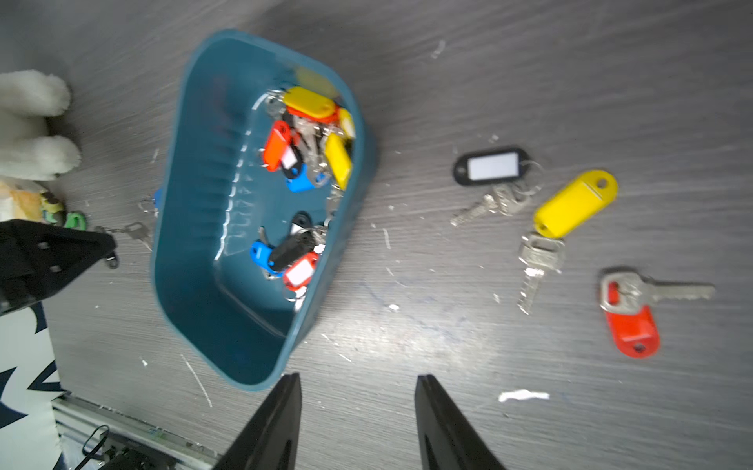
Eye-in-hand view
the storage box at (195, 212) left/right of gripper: Left
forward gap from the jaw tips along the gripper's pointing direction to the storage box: 6.9 in
